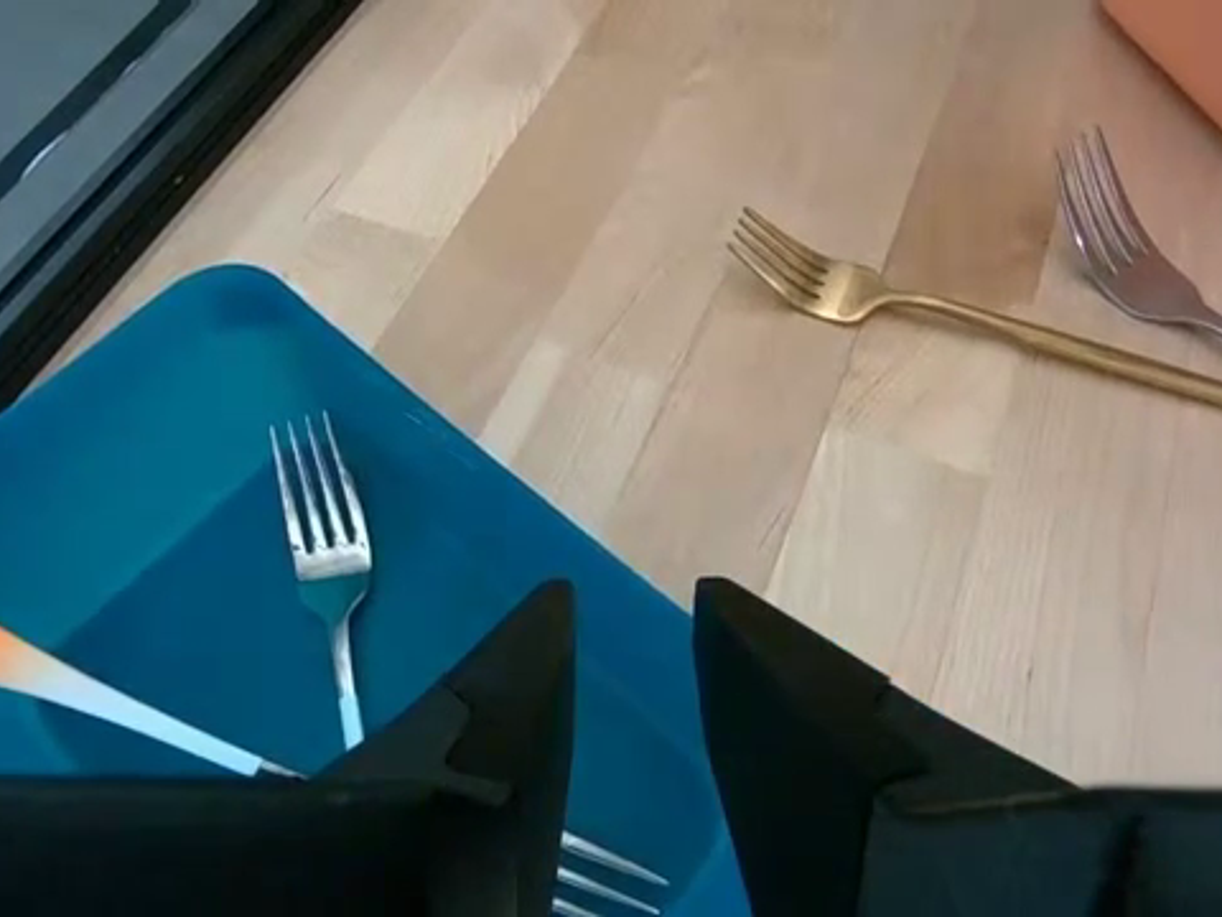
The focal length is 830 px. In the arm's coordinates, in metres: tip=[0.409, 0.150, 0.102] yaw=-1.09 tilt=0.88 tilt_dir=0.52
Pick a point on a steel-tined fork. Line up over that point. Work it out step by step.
Steel-tined fork: pixel (324, 513)
Where the gripper would land: (621, 767)
Error right in the picture ≈ -0.081 m
Error up in the picture ≈ 0.068 m
Picture right, in the arm's axes = (cos(yaw), sin(yaw)) = (cos(-1.09), sin(-1.09)) = (0.462, -0.887)
Picture up, in the arm's axes = (-sin(yaw), cos(yaw)) = (0.887, 0.462)
Move = error right · picture right + error up · picture up = -0.081 · (0.462, -0.887) + 0.068 · (0.887, 0.462) = (0.023, 0.103) m
Goal = tip + move = (0.409, 0.150) + (0.023, 0.103) = (0.432, 0.253) m
Length of the move = √(0.023² + 0.103²) = 0.106 m
Lined up already (within 0.02 m)? 0.106 ≥ 0.02, so no
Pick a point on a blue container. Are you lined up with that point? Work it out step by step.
Blue container: pixel (92, 523)
Where the gripper would land: (621, 767)
Error right in the picture ≈ -0.137 m
Error up in the picture ≈ 0.058 m
Picture right, in the arm's axes = (cos(yaw), sin(yaw)) = (cos(-1.09), sin(-1.09)) = (0.462, -0.887)
Picture up, in the arm's axes = (-sin(yaw), cos(yaw)) = (0.887, 0.462)
Move = error right · picture right + error up · picture up = -0.137 · (0.462, -0.887) + 0.058 · (0.887, 0.462) = (-0.012, 0.148) m
Goal = tip + move = (0.409, 0.150) + (-0.012, 0.148) = (0.397, 0.298) m
Length of the move = √((-0.012)² + 0.148²) = 0.148 m
Lined up (within 0.02 m)? 0.148 ≥ 0.02, so no
